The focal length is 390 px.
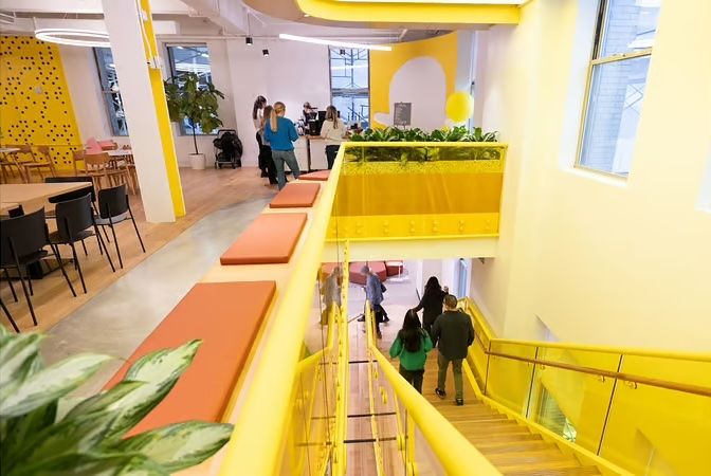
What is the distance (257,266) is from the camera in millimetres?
2705

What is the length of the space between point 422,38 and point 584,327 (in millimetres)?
9644

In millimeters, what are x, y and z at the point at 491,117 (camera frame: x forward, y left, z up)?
(6441, -2262, 1998)

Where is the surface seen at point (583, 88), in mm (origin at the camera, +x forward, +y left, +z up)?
(4355, -2565, 1684)

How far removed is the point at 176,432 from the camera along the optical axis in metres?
0.44

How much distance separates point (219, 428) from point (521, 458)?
12.3ft

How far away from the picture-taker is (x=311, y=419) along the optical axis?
1473 mm

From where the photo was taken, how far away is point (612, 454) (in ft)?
10.4

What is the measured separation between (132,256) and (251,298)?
10.6ft

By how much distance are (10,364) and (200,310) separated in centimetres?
173

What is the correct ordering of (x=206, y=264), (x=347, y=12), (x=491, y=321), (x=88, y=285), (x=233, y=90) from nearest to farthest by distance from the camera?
(x=88, y=285) < (x=206, y=264) < (x=347, y=12) < (x=491, y=321) < (x=233, y=90)

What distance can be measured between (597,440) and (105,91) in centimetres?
1438

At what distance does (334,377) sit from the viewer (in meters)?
2.34

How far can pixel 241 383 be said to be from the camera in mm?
1564

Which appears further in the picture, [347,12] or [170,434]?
[347,12]

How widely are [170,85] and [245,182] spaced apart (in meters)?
4.56

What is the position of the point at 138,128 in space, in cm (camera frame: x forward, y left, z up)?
(588, 330, 166)

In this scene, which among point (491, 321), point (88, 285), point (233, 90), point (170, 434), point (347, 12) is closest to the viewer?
point (170, 434)

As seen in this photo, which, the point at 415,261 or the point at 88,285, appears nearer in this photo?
the point at 88,285

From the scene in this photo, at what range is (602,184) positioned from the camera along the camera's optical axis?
150 inches

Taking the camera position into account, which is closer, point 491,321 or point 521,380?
point 521,380

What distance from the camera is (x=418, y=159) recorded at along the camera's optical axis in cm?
586

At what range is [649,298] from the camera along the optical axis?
3.21 m
